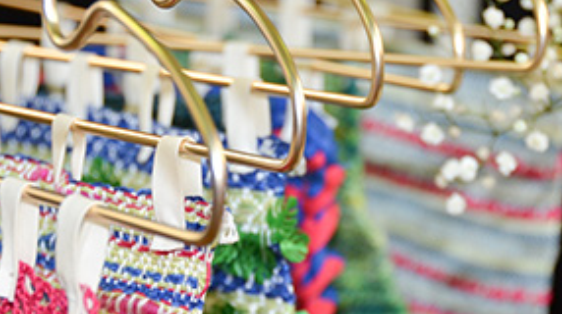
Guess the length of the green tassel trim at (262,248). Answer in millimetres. 46
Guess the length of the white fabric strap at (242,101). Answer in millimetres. 67
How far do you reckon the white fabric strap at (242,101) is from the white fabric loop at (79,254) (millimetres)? 166
